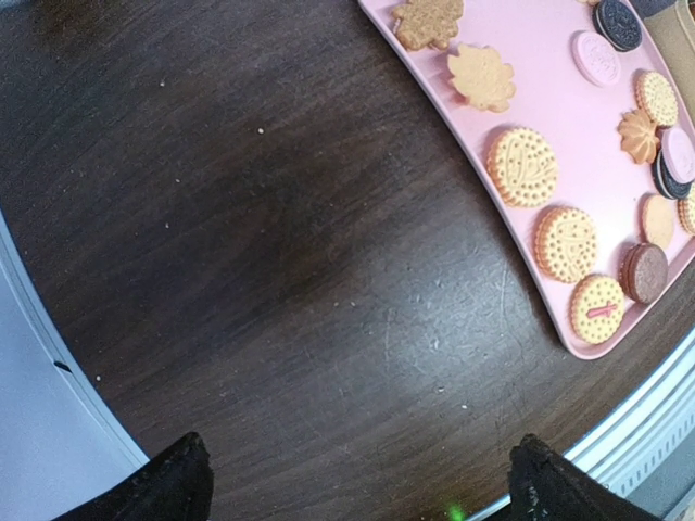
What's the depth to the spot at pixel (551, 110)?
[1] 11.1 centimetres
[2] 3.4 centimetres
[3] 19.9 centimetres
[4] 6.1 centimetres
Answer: 3
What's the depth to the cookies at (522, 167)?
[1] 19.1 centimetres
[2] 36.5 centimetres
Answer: 1
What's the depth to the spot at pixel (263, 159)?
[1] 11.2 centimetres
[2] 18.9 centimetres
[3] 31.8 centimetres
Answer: 2
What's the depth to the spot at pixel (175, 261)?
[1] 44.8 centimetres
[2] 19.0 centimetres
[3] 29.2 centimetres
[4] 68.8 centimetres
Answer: 2
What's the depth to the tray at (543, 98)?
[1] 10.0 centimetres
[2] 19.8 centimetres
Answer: 2
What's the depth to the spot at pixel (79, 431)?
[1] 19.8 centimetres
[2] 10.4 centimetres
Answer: 1
